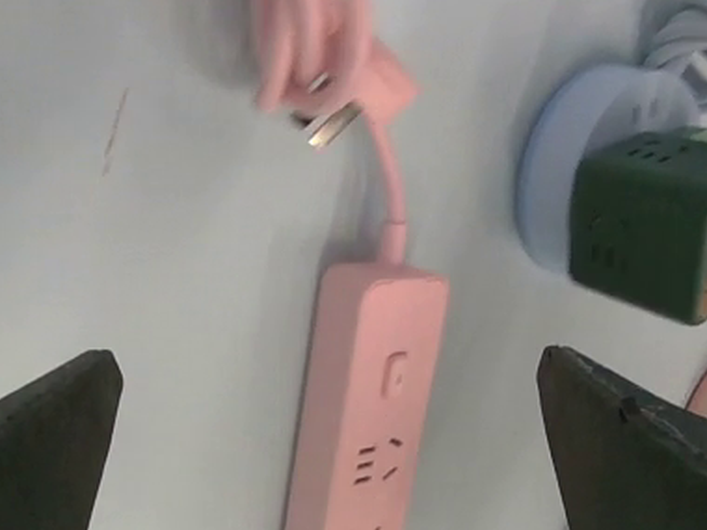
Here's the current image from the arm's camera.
Moving the dark green cube near [672, 209] over to the pink power strip requires a horizontal shift in the frame to the left.
The way the dark green cube near [672, 209] must go, vertically in the frame, to land at the pink power strip is down.
